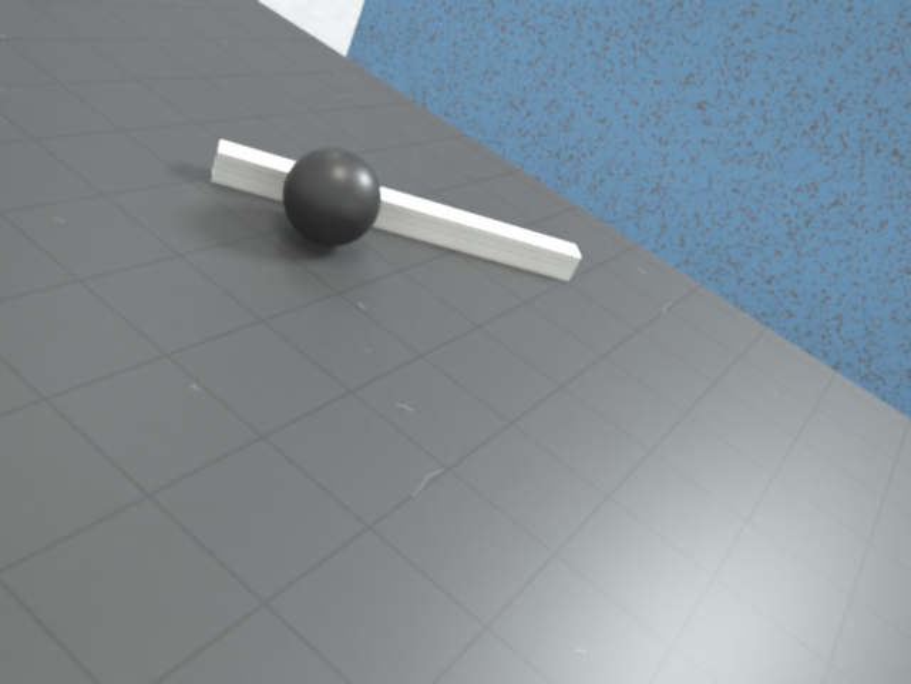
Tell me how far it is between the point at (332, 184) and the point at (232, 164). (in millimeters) 61 millimetres.
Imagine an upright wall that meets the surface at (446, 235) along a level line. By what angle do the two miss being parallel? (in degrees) 0 deg.
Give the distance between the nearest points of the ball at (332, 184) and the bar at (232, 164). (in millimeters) 6 millimetres.
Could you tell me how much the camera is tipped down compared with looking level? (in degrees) 30 deg.
